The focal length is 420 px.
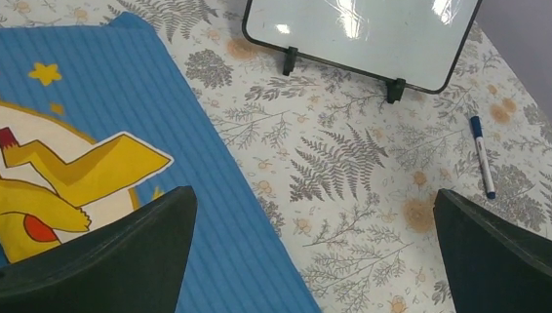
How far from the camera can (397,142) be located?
1.821 ft

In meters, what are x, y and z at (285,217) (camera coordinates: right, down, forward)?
(0.011, 0.066, 0.455)

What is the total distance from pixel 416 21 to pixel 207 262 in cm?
40.0

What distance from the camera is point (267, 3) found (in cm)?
52.6

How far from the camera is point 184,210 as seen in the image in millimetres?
140

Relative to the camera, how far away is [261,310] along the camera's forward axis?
0.385m

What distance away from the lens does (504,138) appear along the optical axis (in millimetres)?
623

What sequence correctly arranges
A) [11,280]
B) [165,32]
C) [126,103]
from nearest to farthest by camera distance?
[11,280] < [126,103] < [165,32]

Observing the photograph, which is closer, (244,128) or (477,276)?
(477,276)

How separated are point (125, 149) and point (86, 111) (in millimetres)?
56

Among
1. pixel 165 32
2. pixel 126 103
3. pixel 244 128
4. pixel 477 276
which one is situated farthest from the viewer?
pixel 165 32

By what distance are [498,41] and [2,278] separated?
92.5 centimetres

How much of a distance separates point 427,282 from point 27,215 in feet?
1.297

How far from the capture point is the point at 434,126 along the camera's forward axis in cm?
59.2

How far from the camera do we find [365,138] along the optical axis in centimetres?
54.4

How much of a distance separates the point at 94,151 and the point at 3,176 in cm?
7.4

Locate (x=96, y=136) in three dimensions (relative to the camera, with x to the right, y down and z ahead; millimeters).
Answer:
(-175, -20, 432)

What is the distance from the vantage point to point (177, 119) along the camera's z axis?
0.466 metres

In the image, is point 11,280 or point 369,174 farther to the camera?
point 369,174

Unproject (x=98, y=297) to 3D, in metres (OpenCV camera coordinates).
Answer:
(-0.035, 0.028, 0.089)

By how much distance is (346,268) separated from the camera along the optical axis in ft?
1.455

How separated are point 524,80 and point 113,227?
2.848 feet

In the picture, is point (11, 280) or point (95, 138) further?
point (95, 138)
